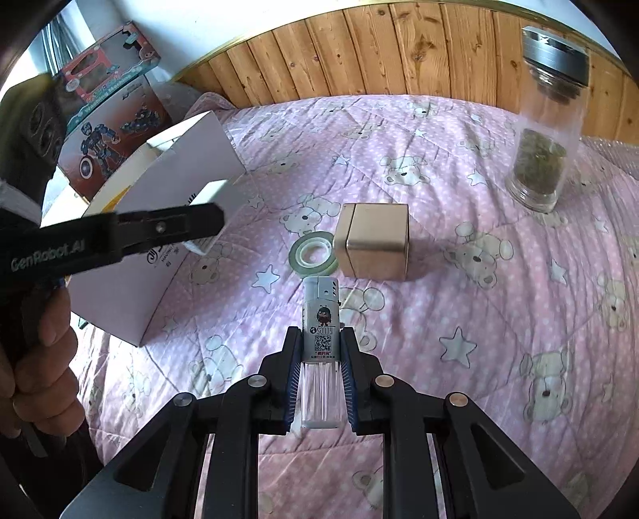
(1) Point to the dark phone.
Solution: Not found
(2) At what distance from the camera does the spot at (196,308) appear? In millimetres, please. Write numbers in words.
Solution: Two hundred thirty-five millimetres
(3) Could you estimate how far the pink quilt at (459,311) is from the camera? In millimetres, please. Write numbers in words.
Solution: One hundred fifty-nine millimetres
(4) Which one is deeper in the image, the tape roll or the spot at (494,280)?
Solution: The tape roll
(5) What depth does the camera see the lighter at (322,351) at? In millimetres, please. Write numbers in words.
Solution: One hundred sixteen millimetres
